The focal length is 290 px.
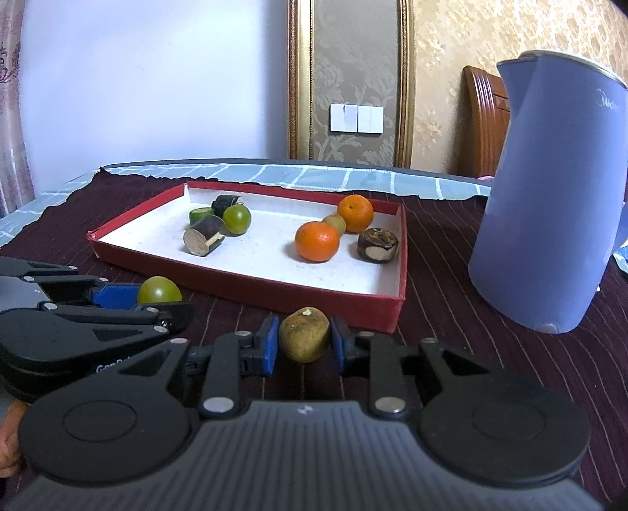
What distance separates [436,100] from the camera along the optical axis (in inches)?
34.72

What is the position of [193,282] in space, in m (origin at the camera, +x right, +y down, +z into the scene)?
(-0.093, 0.029, 0.233)

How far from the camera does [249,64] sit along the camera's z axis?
2.758 feet

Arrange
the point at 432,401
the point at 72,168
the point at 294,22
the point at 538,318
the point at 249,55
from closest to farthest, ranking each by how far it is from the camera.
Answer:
the point at 432,401 < the point at 538,318 < the point at 294,22 < the point at 249,55 < the point at 72,168

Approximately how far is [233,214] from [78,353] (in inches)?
10.14

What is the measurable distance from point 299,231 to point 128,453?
251 mm

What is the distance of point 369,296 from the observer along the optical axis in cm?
18.8

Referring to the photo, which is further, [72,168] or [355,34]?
[72,168]

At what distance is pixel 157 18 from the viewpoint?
71.4cm

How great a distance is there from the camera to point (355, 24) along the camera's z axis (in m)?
0.719

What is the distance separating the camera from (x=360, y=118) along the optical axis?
2.815 ft

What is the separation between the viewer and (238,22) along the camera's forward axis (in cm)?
76.2

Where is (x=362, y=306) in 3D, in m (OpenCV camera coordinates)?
(0.039, 0.039, 0.193)

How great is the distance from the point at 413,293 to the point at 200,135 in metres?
0.961

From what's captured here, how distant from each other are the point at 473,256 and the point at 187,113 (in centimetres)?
100.3

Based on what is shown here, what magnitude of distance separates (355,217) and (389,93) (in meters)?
0.726

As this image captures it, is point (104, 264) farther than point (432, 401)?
Yes

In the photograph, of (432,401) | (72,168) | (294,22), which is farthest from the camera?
(72,168)

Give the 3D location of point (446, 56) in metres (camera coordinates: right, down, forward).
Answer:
(0.515, -0.698, 0.799)

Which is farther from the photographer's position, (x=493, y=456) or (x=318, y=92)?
(x=318, y=92)

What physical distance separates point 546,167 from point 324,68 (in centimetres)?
81.2

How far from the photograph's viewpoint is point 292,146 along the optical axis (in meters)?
0.885

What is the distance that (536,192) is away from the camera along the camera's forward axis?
0.169 metres
